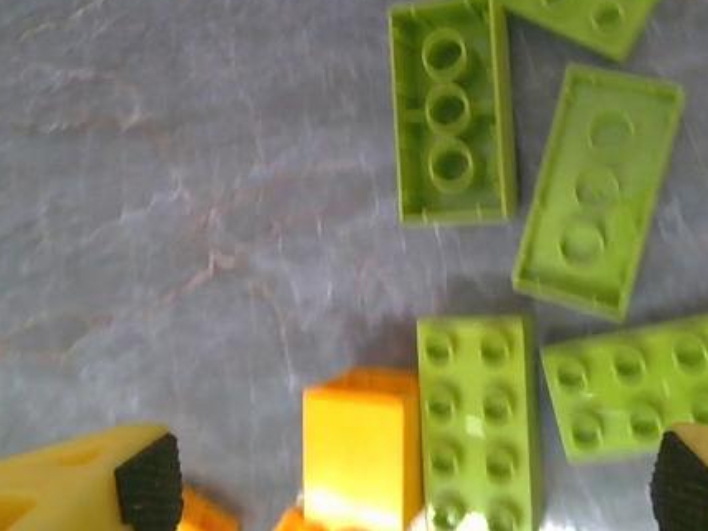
**Should a person facing the camera turn left to look at the green brick near (478, 425)?**
yes

**In which direction, leftward or rightward from the camera, would a sideways sweep of the orange brick near (361, 455) bring it into contact with the green brick near (478, 425)?**
rightward

